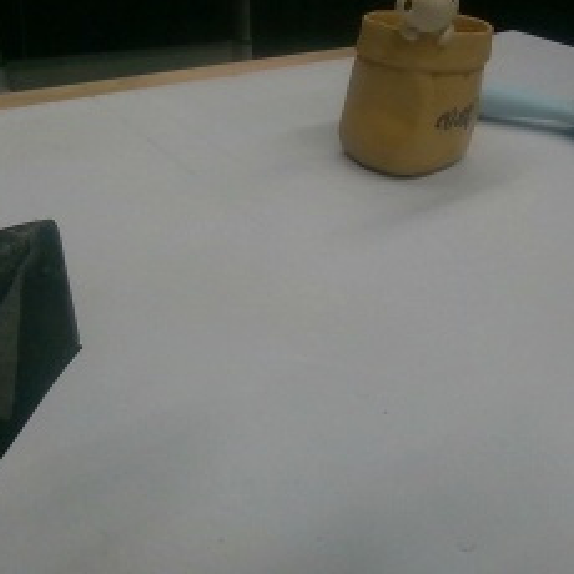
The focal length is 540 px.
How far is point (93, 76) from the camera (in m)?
1.607
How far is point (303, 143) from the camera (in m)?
0.347
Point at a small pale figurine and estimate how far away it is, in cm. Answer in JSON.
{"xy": [428, 3], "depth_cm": 25.5}
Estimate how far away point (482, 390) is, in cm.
18.2
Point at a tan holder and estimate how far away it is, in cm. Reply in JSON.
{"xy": [410, 108], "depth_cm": 28.8}
